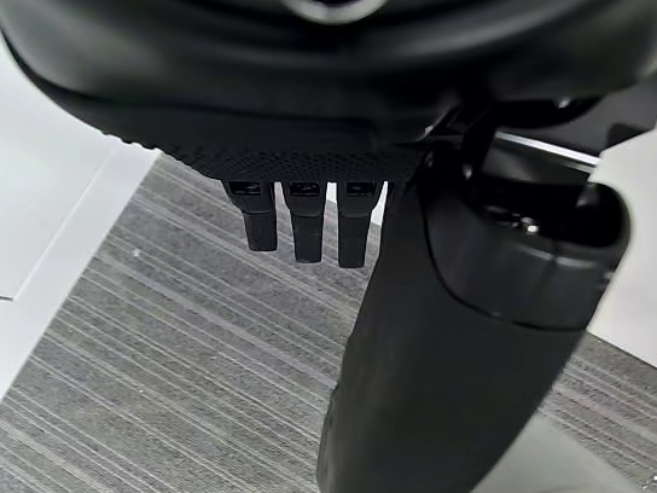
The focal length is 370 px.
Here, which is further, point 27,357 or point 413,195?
point 27,357

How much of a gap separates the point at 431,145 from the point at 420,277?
25 millimetres

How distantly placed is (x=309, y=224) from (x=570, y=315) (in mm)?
105

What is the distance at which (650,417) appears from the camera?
56.3cm

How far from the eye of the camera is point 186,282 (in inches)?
24.07

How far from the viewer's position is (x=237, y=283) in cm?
61.0

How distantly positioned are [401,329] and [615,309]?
51.5 centimetres

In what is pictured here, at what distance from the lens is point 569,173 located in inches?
2.53

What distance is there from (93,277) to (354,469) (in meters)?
0.650

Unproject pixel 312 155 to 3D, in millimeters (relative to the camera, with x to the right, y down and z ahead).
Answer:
(-3, -18, 74)

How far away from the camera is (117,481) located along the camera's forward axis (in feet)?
1.850

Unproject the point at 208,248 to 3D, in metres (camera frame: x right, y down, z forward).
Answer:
(-0.201, 0.004, 0.621)

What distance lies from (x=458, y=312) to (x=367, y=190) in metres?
0.052

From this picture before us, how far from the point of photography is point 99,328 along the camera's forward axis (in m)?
0.601

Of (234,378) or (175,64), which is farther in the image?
(234,378)

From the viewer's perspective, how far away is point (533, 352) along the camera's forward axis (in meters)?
0.067

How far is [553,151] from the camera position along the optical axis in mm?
63

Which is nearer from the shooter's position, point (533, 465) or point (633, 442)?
point (533, 465)

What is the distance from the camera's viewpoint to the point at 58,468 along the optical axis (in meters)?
0.567

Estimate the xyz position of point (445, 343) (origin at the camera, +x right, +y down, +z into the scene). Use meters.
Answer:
(0.023, 0.019, 0.071)

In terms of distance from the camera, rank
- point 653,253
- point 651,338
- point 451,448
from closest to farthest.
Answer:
point 451,448 < point 653,253 < point 651,338

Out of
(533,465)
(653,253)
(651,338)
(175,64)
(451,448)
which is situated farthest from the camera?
(651,338)

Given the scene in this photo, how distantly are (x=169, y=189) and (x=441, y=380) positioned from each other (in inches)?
25.53
